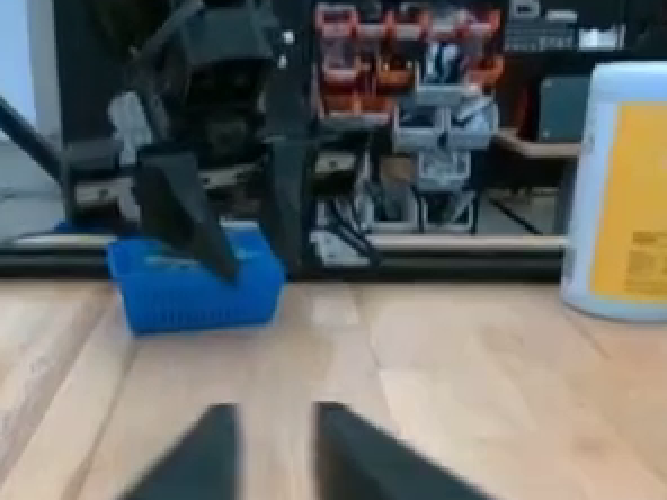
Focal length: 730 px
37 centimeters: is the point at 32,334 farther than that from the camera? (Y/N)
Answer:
Y
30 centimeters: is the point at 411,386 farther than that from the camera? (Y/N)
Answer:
Y
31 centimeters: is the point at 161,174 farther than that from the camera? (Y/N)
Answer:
Y
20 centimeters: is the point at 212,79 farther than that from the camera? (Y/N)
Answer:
Y
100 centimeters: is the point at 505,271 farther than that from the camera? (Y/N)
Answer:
N
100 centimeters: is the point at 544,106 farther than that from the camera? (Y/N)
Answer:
Y
